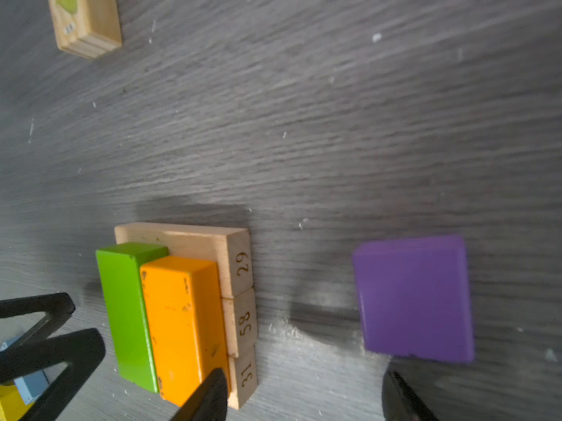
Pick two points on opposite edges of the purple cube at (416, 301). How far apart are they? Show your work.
Real span ~ 2.9 cm
Opposite edges: (359, 307), (469, 297)
Span in the image = sqrt((469 - 359)**2 + (307 - 297)**2) = 110 px
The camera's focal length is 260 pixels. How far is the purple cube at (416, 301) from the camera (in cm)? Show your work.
Distance from the camera = focal length * real span / span in the image = 260 * 2.9 / 110 = 6.9 cm
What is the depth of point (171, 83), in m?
0.116
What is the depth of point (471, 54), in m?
0.069
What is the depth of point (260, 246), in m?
0.112
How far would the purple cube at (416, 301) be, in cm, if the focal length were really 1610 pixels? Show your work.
Distance from the camera = focal length * real span / span in the image = 1610 * 2.9 / 110 = 42.4 cm
